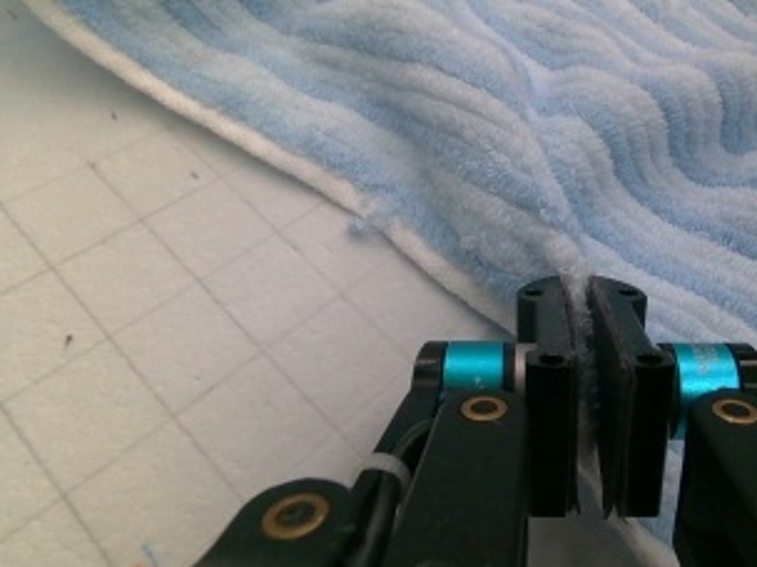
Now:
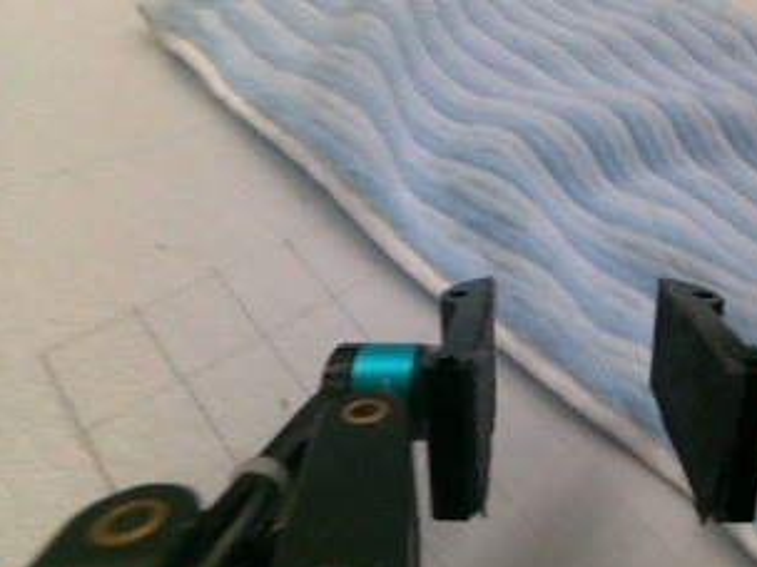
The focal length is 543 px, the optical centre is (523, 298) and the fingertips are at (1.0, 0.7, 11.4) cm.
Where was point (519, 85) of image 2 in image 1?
out of view
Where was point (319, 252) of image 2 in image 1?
[129, 171]
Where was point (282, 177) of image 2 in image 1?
[90, 93]
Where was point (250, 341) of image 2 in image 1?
[33, 275]
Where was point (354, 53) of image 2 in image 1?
out of view
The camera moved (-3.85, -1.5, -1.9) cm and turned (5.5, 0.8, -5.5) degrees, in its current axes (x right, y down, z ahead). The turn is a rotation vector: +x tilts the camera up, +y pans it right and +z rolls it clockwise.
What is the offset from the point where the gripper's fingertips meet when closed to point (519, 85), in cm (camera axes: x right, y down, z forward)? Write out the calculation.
Same point in image 1: out of view, so can't triangulate
Depth by eye ≈ 20.7 cm
Right of the camera = (x - centre x) · depth / focal length = (519 - 523) · 20.7 / 543 = -0.2 cm
Down from the camera = (y - centre y) · depth / focal length = (85 - 298) · 20.7 / 543 = -8.1 cm
Offset = (right, down, depth) - fingertips = (-0.2, -8.1, 20.7) - (1.0, 0.7, 11.4) = (-1.2, -8.8, 9.3) cm
Would closing now pinch that exact spot? no
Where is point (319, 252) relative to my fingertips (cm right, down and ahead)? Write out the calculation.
Same point in image 1: (129, 171)
Lens distortion: small
With the camera's turn undone = (129, 171) rotated by (-5.5, -0.8, 5.5) degrees = (137, 187)
Parallax in x = 137 - 319 = -182 px
Pixels from centre = 137 - 523 = -386 px
Depth = (focal length · move right - pixels from centre · move ahead) / parallax = (543 · (-3.85) - (-386) · (-1.9)) / (-182) = (-2090.55 - 733.4) / (-182) = -2823.95 / (-182) = 15.5 cm
Right of the camera = (x - centre x) · depth / focal length = (319 - 523) · 15.5 / 543 = -5.8 cm
Down from the camera = (y - centre y) · depth / focal length = (252 - 298) · 15.5 / 543 = -1.3 cm
Offset = (right, down, depth) - fingertips = (-5.8, -1.3, 15.5) - (1.0, 0.7, 11.4) = (-6.8, -2.0, 4.1) cm
Would closing now pinch that exact spot? no
